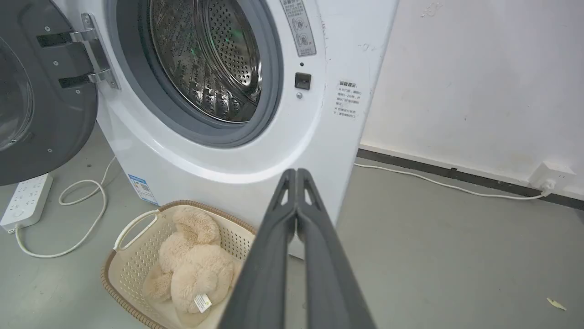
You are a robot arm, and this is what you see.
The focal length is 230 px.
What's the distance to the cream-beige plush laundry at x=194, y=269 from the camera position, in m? 0.455 meters.
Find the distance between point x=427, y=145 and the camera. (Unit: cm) 82.8 centimeters.
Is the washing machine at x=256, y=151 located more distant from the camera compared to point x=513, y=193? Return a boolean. False
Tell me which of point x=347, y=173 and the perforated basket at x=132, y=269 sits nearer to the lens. Point x=347, y=173.
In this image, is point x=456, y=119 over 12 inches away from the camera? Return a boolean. True
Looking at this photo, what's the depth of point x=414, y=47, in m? 0.666 meters.
